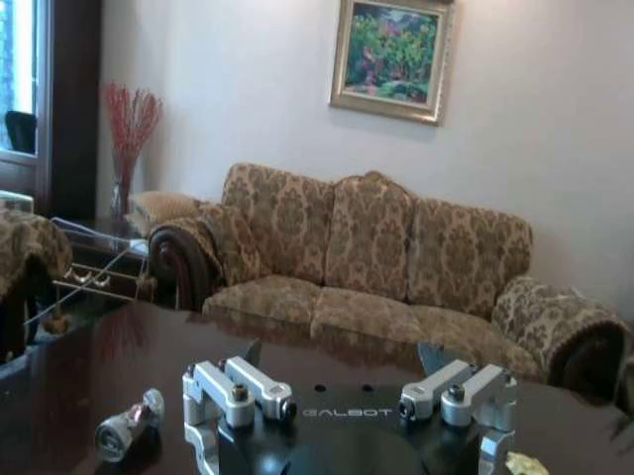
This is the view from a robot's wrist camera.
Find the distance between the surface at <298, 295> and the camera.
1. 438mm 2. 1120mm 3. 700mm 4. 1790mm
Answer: 4
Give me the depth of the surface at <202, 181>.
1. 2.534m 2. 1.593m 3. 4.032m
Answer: 1
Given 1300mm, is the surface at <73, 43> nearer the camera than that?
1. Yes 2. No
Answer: 2
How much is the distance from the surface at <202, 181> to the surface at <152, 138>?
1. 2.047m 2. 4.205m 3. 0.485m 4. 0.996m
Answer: 3
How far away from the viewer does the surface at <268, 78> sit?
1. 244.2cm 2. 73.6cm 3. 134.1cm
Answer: 1
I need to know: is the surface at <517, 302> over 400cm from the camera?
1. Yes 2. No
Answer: 2
